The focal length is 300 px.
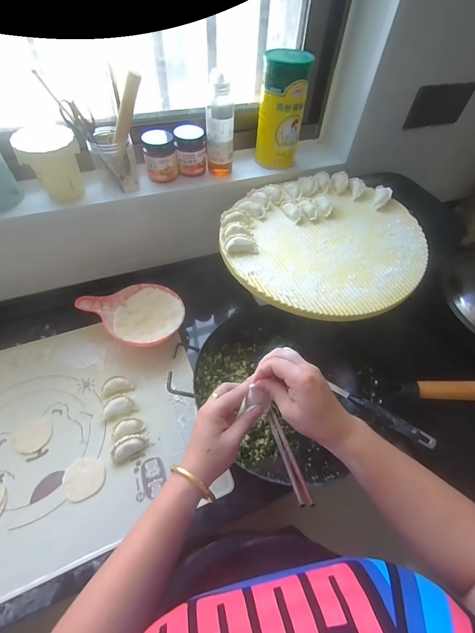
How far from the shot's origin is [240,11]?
67.8 cm

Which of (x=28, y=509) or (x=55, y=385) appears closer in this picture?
(x=28, y=509)

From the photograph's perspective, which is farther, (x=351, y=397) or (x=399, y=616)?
(x=351, y=397)

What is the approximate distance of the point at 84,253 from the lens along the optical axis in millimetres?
773

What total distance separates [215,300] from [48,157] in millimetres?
624

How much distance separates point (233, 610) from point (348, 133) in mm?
876

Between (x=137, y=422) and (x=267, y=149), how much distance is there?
25.94 inches

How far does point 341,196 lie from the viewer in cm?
67.6

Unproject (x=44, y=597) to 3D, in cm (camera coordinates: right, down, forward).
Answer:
(-27.2, 39.6, 41.7)

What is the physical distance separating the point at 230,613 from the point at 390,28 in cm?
87.1

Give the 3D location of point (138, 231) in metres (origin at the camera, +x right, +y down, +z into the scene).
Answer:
(-0.289, -0.249, 0.865)

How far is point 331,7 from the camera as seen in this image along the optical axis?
61.1 cm

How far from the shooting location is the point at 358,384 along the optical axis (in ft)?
1.886

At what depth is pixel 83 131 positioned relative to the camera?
0.559 meters

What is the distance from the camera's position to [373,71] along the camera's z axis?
0.609m

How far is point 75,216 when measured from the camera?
0.735 metres

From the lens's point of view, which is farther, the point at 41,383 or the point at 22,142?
the point at 41,383

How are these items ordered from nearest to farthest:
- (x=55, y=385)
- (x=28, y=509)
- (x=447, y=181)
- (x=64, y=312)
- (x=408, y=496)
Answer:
1. (x=408, y=496)
2. (x=28, y=509)
3. (x=55, y=385)
4. (x=64, y=312)
5. (x=447, y=181)

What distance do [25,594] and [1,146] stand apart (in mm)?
766

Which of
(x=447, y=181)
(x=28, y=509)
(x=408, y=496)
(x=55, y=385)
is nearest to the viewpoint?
(x=408, y=496)

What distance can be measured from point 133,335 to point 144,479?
0.957 ft

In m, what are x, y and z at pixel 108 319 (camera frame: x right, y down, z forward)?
(-0.280, 0.007, 0.644)

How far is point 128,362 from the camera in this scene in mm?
642
